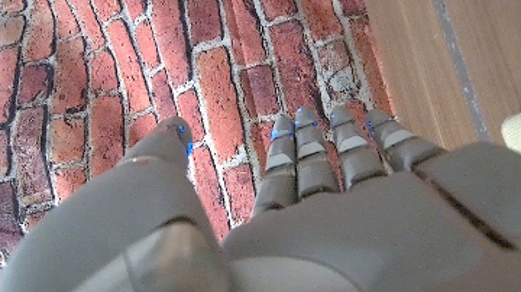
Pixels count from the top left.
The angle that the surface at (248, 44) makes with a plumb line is 7°.
